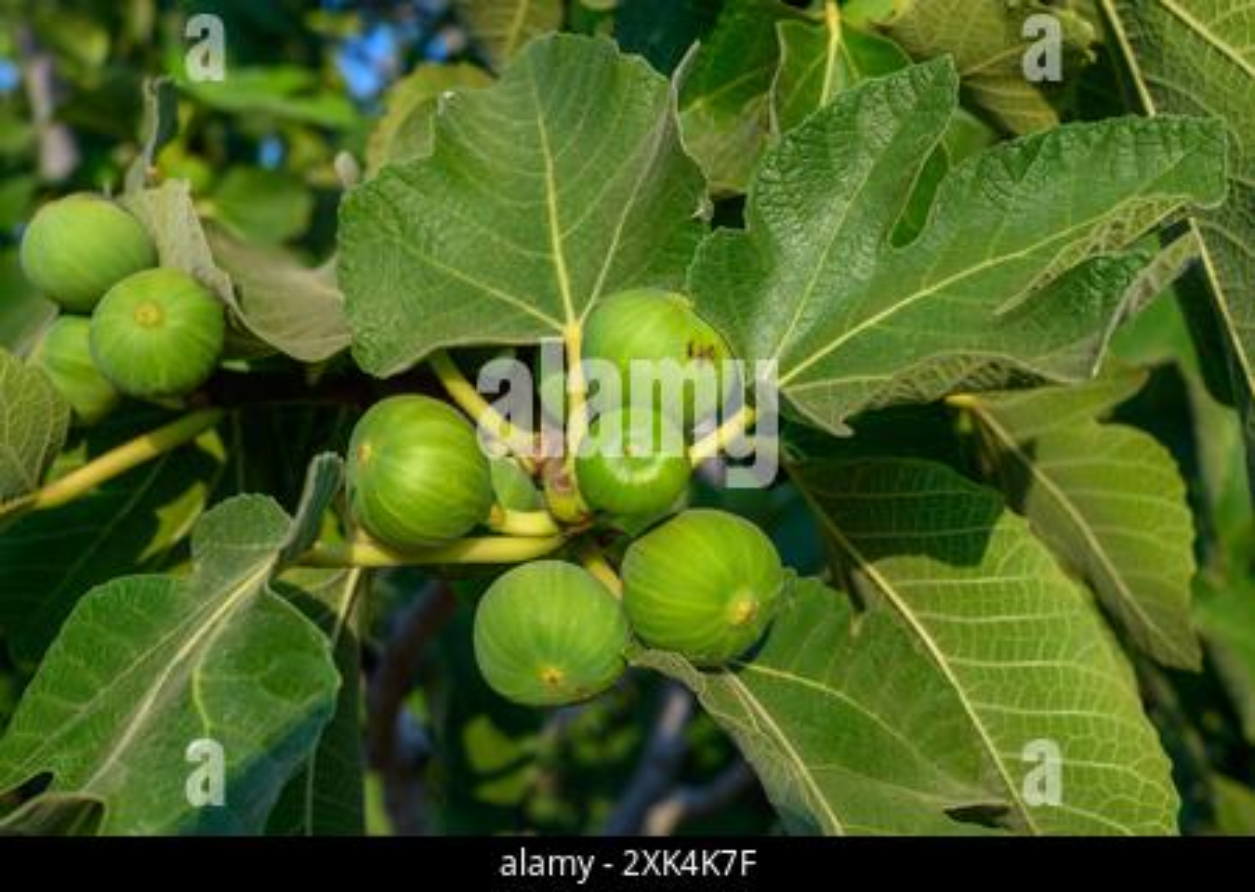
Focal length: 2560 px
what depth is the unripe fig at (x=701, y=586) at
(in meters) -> 0.583m.
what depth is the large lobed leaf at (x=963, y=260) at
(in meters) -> 0.601m.
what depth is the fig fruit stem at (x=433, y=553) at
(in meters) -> 0.610m.
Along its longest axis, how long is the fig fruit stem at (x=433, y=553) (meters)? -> 0.063m.
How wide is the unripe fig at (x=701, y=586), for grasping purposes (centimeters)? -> 3.8cm.
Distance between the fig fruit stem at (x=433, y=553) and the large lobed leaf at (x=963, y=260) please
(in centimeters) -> 14.3cm.
